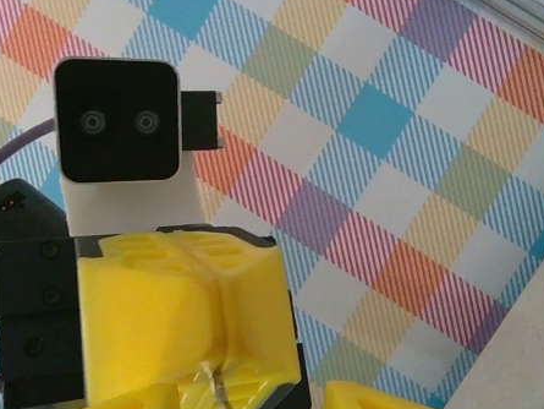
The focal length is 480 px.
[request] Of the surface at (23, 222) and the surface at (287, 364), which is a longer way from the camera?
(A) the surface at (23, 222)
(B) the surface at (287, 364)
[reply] A
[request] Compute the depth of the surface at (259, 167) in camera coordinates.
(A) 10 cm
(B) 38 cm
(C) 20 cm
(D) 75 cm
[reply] D
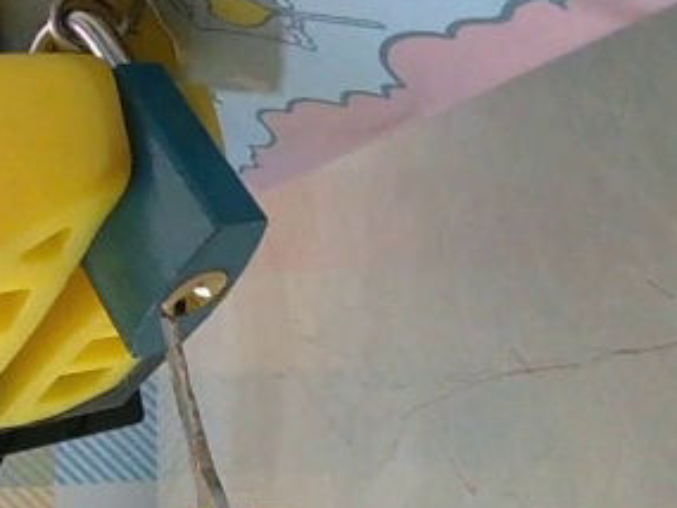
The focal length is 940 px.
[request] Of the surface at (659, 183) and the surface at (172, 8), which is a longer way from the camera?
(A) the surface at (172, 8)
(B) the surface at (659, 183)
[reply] B
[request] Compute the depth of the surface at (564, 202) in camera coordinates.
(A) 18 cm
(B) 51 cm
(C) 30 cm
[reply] A
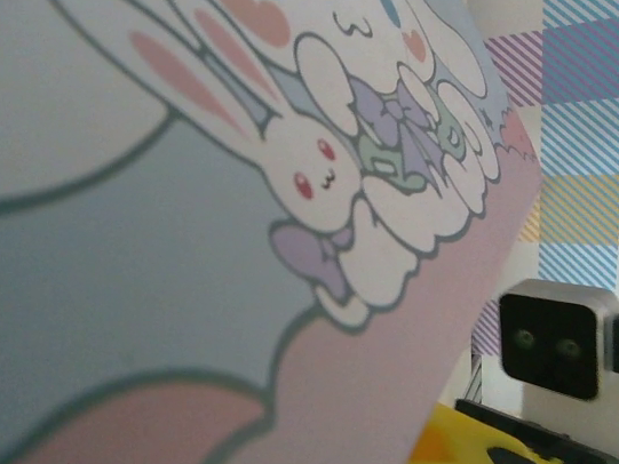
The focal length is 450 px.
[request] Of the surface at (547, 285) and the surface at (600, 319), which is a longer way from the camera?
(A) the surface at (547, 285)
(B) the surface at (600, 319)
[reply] A
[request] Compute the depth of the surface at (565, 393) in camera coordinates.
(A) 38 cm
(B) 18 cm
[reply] B
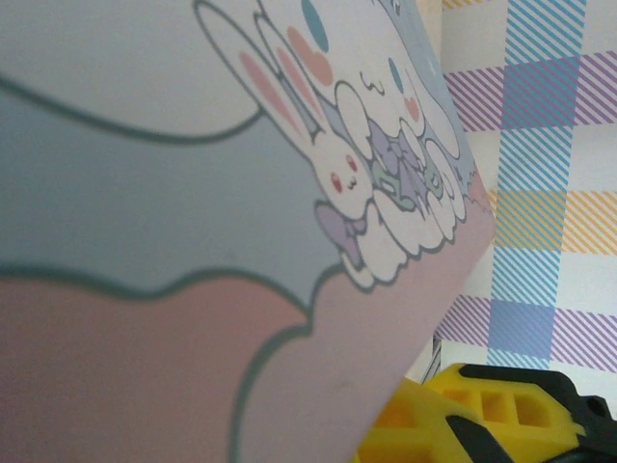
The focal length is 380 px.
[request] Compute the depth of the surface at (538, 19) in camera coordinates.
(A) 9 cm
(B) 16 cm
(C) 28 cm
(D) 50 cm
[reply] D
